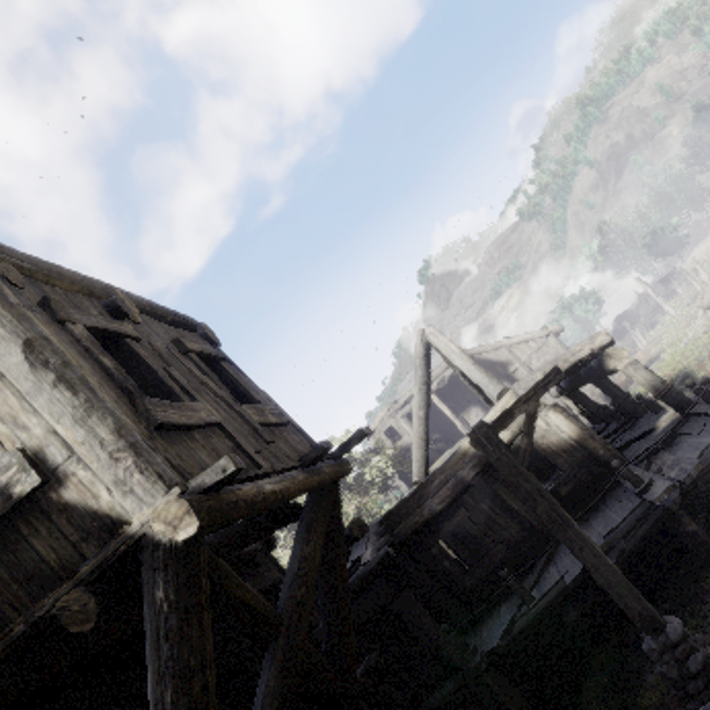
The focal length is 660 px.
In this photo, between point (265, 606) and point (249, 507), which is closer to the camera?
point (249, 507)

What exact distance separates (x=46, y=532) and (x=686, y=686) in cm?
756

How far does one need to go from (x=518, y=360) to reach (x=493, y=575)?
995 inches

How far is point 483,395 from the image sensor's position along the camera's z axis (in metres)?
21.9

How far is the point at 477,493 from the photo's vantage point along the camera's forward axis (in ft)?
47.6

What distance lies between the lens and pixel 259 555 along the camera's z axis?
1135 centimetres

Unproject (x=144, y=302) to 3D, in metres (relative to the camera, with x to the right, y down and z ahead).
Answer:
(-2.49, -0.60, 8.26)

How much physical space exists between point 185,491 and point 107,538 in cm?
69

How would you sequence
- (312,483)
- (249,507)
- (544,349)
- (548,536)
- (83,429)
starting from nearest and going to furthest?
(83,429) < (249,507) < (312,483) < (548,536) < (544,349)

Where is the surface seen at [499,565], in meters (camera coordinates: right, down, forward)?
(3.25, 4.72, 14.17)

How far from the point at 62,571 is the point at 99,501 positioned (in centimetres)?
57

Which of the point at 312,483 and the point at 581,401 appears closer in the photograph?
the point at 312,483

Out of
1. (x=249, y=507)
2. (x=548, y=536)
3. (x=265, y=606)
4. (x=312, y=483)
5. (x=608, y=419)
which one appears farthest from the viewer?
(x=608, y=419)

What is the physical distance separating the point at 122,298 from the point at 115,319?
0.28 m

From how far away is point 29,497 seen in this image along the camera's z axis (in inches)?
196

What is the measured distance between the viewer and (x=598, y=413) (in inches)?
881

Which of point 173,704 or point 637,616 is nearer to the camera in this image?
point 173,704

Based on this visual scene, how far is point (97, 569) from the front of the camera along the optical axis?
475 centimetres

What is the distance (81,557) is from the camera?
4.87 m

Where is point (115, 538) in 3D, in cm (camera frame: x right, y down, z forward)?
(-166, 131, 474)

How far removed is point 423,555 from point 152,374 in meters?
9.80

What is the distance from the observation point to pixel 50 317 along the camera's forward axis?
5718 millimetres

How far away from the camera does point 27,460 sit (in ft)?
16.2
